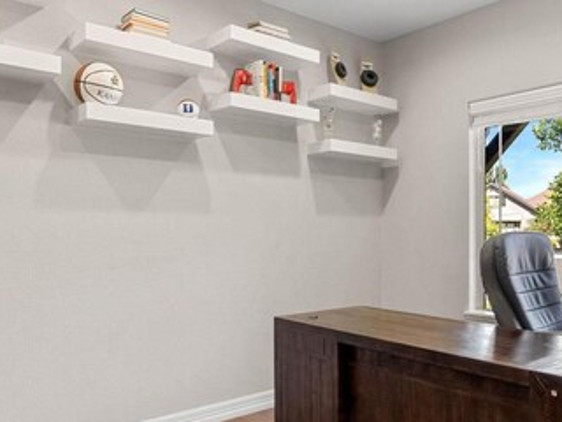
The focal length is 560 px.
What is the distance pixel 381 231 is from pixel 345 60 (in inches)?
52.5

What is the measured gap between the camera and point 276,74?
11.9 ft

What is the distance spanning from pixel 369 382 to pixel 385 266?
2.31 m

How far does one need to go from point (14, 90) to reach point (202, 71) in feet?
3.38

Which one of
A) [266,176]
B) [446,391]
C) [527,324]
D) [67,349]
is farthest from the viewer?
[266,176]

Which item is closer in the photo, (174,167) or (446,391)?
(446,391)

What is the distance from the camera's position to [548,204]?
11.8ft

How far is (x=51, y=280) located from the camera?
2859 mm

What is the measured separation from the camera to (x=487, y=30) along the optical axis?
3820mm

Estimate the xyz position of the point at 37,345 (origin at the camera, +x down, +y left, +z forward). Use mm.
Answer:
(676, 1209, 2797)

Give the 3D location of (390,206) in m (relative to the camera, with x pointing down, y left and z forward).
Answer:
(-0.03, -0.87, 4.39)

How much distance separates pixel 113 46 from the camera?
9.51 ft

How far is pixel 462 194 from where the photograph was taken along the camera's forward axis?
12.9ft

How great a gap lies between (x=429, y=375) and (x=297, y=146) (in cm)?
227

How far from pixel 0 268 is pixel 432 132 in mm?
2948

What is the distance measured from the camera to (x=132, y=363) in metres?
3.09

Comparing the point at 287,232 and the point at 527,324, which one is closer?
the point at 527,324

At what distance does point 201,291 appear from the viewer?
3381mm

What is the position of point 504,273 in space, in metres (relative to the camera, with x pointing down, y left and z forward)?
(0.28, -1.01, 2.46)

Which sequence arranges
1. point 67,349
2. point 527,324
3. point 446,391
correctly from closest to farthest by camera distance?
1. point 446,391
2. point 527,324
3. point 67,349

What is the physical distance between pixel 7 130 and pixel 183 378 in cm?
163

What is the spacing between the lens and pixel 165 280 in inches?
128

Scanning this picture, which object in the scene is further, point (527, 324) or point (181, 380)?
point (181, 380)
